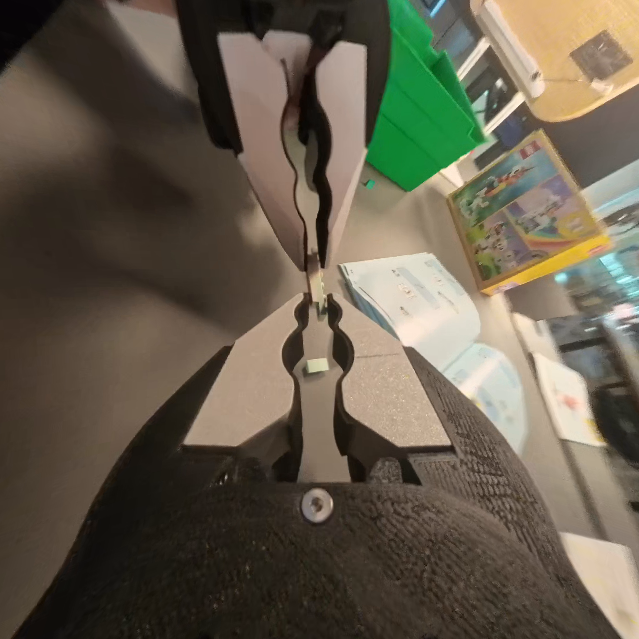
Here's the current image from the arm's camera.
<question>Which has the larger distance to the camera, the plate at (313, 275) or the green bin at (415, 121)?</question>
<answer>green bin</answer>
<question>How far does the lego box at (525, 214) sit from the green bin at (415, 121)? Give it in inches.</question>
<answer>8.4</answer>
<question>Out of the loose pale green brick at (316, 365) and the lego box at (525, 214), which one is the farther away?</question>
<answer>lego box</answer>
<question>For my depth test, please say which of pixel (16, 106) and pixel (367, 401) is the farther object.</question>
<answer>pixel (16, 106)</answer>
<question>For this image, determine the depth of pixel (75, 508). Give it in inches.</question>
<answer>3.7</answer>
